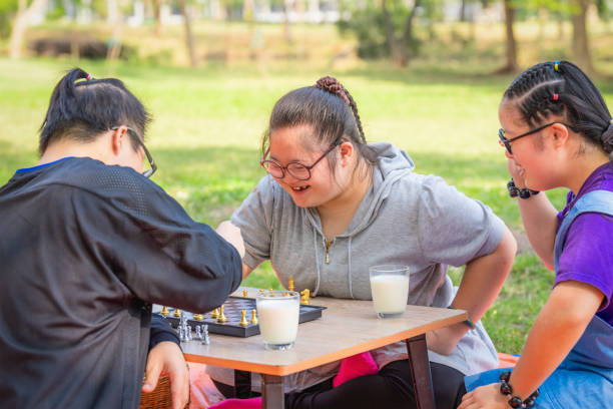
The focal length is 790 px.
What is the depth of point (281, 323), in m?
2.277
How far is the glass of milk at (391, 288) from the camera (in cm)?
266.4
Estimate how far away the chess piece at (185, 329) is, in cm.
249.5
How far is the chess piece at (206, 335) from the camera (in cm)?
244.7
